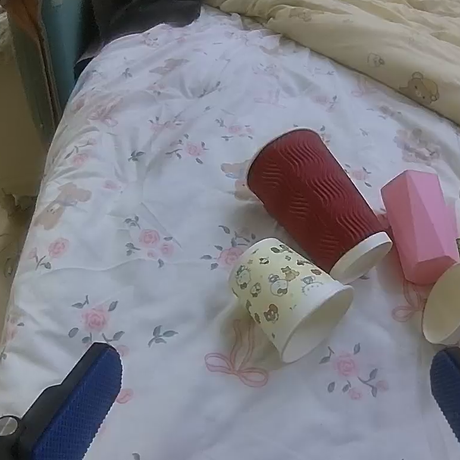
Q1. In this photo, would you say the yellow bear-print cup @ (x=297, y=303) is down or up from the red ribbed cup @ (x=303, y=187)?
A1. Down

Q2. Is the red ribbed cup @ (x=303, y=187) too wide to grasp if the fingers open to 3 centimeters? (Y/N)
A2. Y

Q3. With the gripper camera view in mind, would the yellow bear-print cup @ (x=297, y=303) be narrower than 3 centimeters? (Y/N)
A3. N

